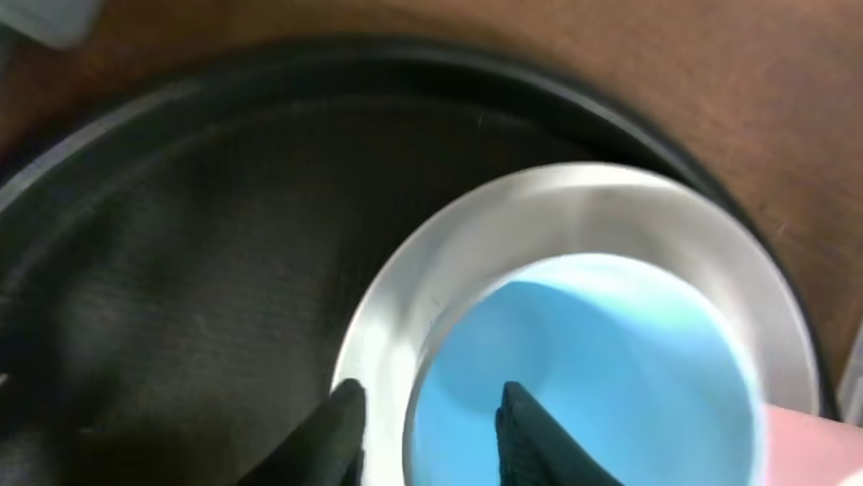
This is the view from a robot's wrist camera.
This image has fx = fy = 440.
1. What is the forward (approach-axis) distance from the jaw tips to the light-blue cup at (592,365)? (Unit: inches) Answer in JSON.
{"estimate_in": 2.4}
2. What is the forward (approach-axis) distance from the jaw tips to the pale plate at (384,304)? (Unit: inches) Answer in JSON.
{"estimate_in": 2.1}
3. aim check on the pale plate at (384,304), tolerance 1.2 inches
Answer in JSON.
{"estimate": true}
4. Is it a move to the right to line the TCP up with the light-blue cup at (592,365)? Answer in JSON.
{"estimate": true}
